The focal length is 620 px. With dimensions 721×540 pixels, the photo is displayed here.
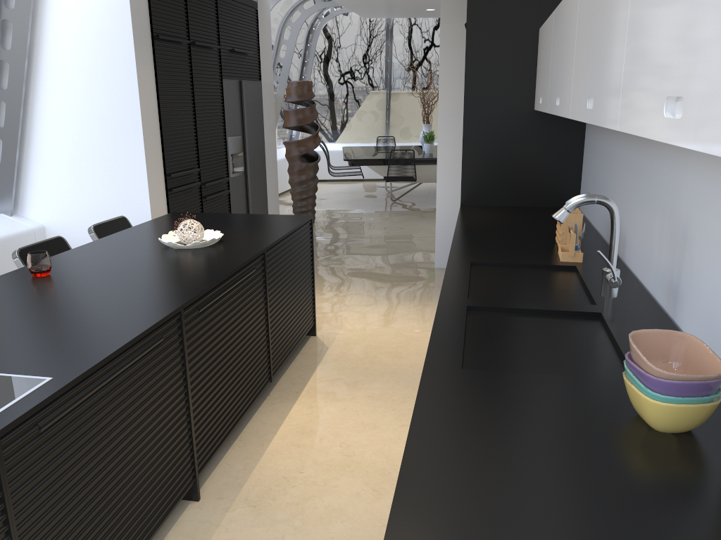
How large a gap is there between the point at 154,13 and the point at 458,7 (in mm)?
2549

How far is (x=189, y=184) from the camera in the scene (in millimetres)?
5422

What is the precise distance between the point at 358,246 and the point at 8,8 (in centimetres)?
390

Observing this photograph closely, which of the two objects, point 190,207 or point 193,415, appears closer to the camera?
point 193,415

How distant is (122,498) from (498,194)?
3232 millimetres

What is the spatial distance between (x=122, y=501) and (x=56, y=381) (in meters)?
0.54

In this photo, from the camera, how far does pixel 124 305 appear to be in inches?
93.3

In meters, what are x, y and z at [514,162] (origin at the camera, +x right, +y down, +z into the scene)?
(1.07, -0.75, 4.35)

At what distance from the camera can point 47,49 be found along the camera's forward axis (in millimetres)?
4715

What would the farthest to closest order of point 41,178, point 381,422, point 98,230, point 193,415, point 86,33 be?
point 41,178, point 86,33, point 98,230, point 381,422, point 193,415

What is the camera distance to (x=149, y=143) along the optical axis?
15.8 ft

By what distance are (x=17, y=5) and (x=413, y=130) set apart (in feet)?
29.2

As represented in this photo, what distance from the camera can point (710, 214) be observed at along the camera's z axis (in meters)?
1.86

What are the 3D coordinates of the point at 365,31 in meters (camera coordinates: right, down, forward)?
(0.09, -4.45, 11.67)

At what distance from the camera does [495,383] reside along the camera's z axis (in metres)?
1.69

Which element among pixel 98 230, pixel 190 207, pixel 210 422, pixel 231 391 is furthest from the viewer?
pixel 190 207

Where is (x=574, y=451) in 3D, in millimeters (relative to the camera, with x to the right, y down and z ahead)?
(467, 397, 1364)

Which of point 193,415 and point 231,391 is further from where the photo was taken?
point 231,391

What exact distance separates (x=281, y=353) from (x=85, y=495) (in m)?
1.84

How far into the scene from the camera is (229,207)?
20.7 ft

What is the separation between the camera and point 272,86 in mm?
7345

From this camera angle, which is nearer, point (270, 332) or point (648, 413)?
point (648, 413)

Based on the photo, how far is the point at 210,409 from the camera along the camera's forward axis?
8.77 ft
